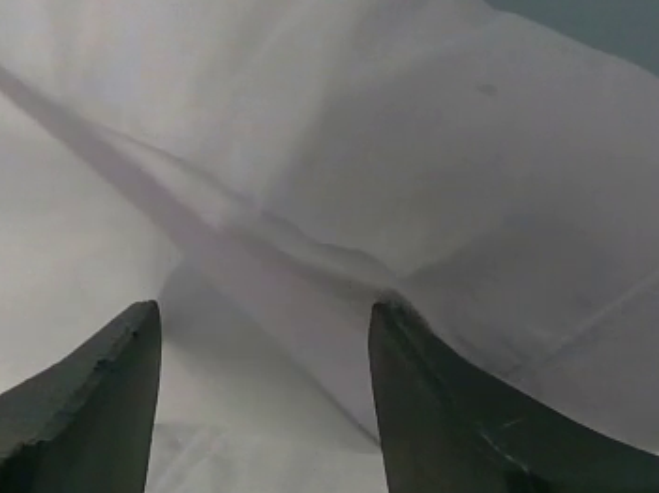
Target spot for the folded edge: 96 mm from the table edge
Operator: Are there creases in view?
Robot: Yes, there are creases in view.
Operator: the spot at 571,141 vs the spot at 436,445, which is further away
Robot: the spot at 571,141
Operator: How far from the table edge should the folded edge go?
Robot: The folded edge should go 96 mm from the table edge.
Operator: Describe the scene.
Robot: A pale, whitish cloth with folds and soft shadows fills most of the view. Two dark gripper fingers reach in from the bottom corners, and a patch of grey-green surface shows at the top right.
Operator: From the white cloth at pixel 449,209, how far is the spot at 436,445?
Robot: 6.2 cm
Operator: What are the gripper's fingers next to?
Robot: The gripper's fingers are next to a pale, folded cloth.
